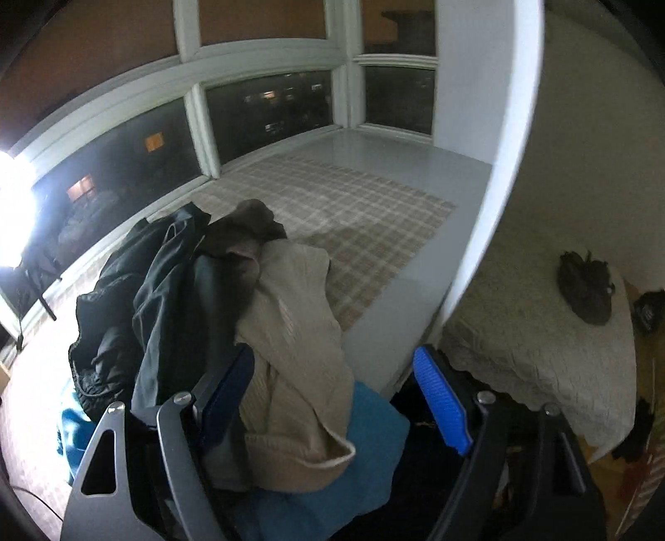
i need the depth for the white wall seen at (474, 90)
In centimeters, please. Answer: 59.7 centimetres
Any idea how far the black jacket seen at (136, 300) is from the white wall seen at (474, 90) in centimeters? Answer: 103.6 centimetres
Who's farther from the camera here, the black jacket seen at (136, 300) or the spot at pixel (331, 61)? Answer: the spot at pixel (331, 61)
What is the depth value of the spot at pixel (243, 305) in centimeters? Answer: 21.0 centimetres
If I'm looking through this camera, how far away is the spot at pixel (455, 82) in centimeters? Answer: 62.1 centimetres
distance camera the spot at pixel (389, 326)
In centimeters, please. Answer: 31.5 centimetres
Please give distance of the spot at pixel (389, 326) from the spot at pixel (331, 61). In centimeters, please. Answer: 104.1 centimetres
